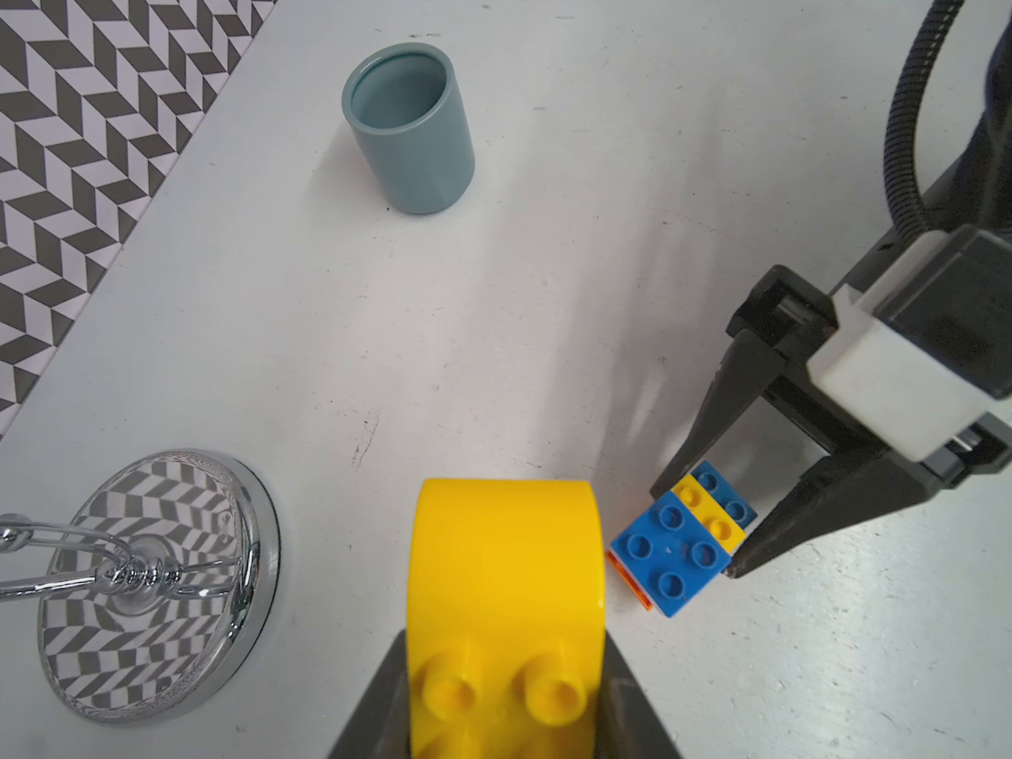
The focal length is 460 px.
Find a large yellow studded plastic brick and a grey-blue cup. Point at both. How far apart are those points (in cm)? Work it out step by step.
Large yellow studded plastic brick: pixel (505, 577), depth ≈ 7.3 cm
Grey-blue cup: pixel (395, 81), depth ≈ 30.0 cm
Gap in the image plane ≈ 21.7 cm
Depth gap = 30.0 − 7.3 = 22.7 cm
Straight-line distance = √(gap in the image plane² + depth gap²) = √(21.7² + 22.7²) = 31.4 cm
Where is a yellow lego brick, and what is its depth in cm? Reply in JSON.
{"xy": [729, 534], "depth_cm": 19.2}
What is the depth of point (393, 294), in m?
0.323
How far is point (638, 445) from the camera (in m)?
0.258
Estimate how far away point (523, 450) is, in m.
0.270
